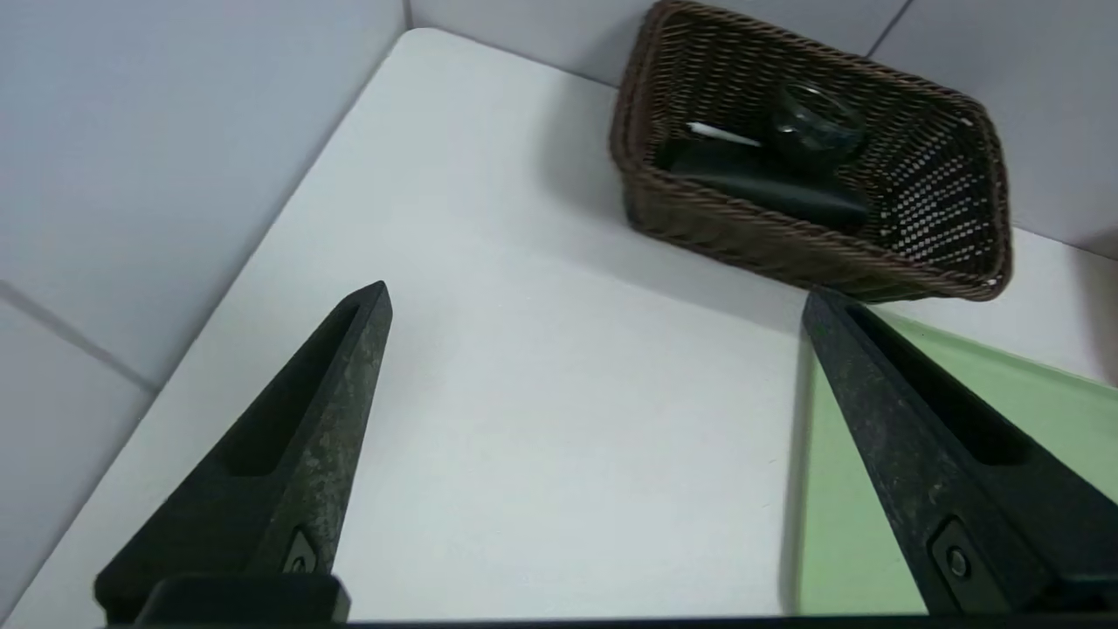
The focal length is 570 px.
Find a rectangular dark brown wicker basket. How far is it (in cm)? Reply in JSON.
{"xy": [712, 62], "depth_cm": 47.7}
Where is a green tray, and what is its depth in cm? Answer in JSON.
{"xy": [1061, 407], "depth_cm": 46.0}
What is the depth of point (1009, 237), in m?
0.40
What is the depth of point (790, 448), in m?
0.41
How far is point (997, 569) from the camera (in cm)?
6.9
